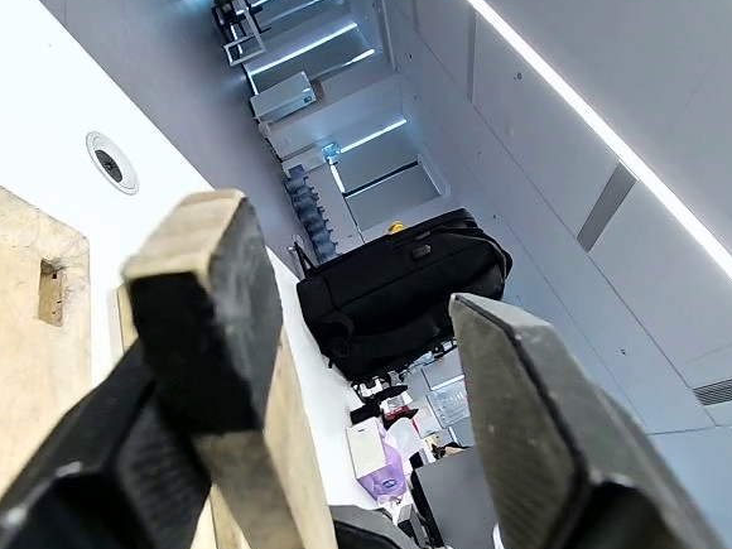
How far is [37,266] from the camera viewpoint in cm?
18.5

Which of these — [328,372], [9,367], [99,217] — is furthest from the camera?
[328,372]

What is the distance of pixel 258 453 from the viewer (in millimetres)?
64

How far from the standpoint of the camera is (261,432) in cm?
6.3

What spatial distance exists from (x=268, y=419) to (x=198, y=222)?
0.035 meters

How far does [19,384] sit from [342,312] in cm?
60.1

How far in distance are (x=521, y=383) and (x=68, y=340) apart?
209 millimetres

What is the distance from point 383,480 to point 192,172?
22.10 inches

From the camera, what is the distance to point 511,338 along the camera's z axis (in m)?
0.066

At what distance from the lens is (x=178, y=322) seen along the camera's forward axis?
0.174ft

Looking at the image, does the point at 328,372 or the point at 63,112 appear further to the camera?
the point at 328,372

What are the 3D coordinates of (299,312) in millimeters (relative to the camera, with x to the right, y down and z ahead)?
(-133, 76, 756)

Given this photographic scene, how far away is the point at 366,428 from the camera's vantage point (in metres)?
0.681

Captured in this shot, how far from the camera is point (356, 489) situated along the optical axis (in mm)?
612

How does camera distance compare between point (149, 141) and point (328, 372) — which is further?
point (328, 372)

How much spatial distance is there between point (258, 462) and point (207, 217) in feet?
0.140

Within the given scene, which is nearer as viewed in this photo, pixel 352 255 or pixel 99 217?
pixel 99 217

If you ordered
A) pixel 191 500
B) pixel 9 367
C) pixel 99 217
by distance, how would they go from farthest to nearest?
pixel 99 217, pixel 9 367, pixel 191 500

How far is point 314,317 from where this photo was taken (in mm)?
760

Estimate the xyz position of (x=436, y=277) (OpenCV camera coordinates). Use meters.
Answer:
(0.137, 0.005, 0.749)

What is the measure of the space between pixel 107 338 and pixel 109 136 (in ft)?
0.680

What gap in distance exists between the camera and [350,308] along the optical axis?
744 mm

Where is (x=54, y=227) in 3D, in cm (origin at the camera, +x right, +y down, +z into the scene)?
(-16.9, -2.5, 20.6)
